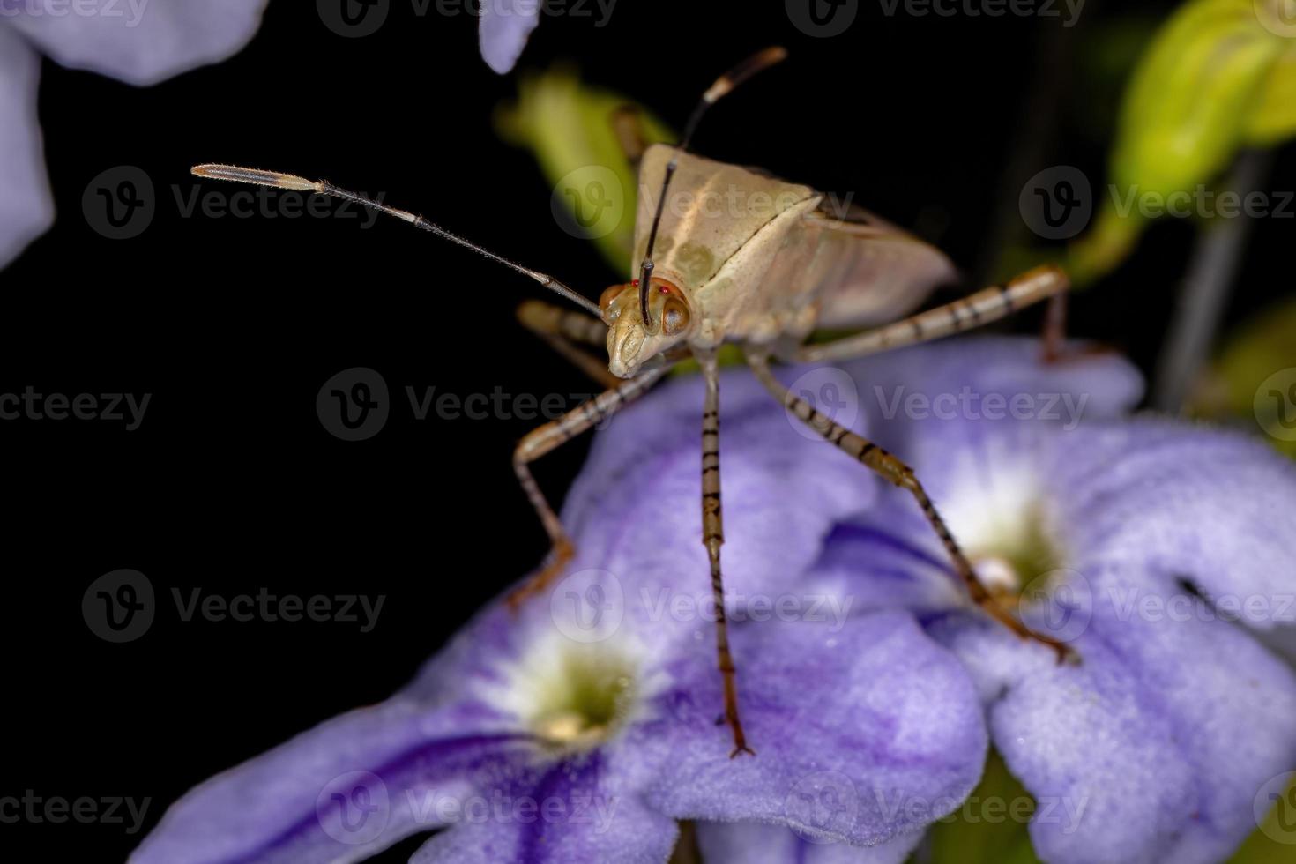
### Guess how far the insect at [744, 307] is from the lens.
Roughly 49 millimeters from the viewpoint.

